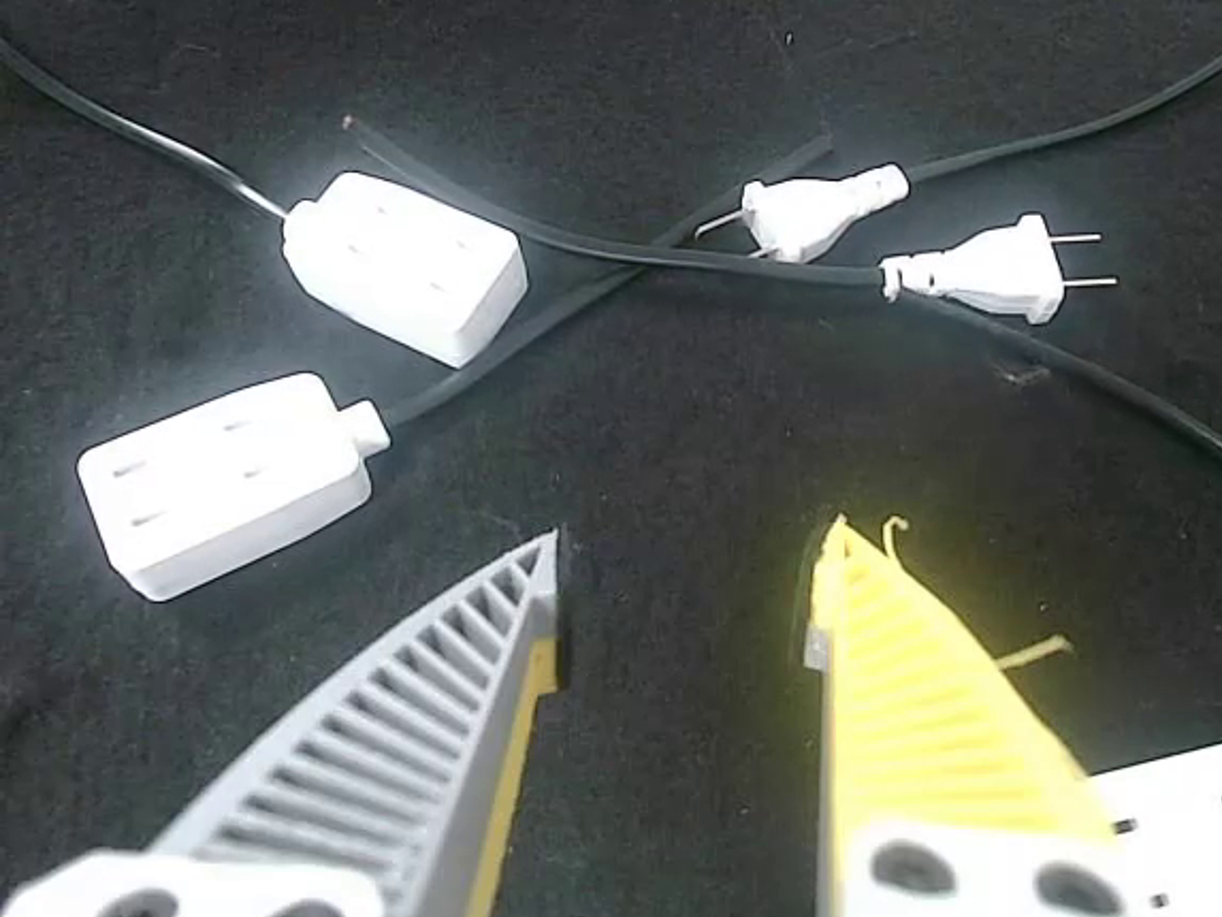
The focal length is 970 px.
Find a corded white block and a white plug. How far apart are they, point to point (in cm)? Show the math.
Corded white block: pixel (399, 261), depth ≈ 21.3 cm
White plug: pixel (794, 218), depth ≈ 22.7 cm
Difference across the image ≈ 8.9 cm
Depth difference = 22.7 - 21.3 = 1.4 cm
Straight-line distance = √(difference across the image² + depth difference²) = √(8.9² + 1.4²) = 9.0 cm
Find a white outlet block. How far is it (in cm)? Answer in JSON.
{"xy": [1216, 841], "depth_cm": 15.8}
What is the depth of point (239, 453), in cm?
19.1
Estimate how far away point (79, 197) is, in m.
0.248
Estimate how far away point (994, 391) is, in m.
0.217
